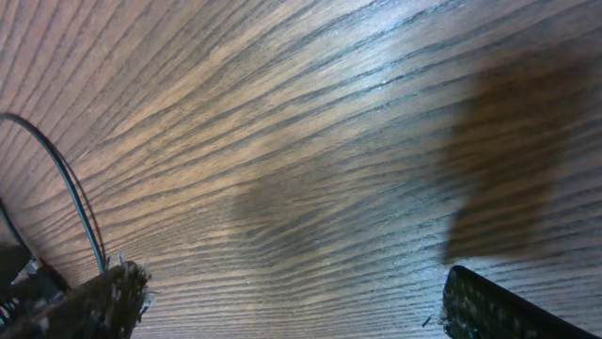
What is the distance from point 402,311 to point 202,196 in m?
0.100

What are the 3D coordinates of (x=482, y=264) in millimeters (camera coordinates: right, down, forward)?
(62, 32, 102)

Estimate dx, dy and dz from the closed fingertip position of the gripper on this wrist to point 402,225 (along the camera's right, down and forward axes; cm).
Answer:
(3.7, -1.4, 1.4)

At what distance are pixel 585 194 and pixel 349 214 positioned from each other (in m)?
0.069

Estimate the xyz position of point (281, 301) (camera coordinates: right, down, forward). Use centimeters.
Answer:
(-0.8, 6.4, 14.7)

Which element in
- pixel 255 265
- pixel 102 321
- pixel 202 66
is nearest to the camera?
pixel 102 321

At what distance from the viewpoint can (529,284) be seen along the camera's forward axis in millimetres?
98

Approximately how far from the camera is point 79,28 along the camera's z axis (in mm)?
142

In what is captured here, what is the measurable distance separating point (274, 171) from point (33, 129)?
16.7 cm

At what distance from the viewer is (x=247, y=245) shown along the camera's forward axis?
0.144m

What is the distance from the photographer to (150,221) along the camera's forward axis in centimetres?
16.8

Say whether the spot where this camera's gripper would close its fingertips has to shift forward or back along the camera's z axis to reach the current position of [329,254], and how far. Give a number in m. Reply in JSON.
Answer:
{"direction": "forward", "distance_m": 0.031}

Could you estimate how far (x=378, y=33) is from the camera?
0.302 feet

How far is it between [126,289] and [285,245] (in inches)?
2.58

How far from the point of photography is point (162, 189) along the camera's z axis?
15.5cm

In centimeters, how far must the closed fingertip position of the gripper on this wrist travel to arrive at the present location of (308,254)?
3.6

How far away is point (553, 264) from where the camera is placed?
0.304 feet

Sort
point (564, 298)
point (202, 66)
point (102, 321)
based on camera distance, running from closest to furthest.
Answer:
1. point (102, 321)
2. point (564, 298)
3. point (202, 66)

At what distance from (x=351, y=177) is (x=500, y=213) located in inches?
1.89

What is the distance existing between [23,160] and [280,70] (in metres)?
0.204

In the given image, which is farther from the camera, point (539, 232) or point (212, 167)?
point (212, 167)

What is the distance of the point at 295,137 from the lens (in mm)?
115

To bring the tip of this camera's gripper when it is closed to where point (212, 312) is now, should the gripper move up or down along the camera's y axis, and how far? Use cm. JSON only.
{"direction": "down", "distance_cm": 4.7}

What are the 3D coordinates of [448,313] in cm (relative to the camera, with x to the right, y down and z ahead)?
(4.7, 4.5, 9.4)

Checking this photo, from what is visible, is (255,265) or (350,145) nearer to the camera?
(350,145)

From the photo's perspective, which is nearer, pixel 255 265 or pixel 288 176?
pixel 288 176

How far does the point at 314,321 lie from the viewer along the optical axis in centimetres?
14.2
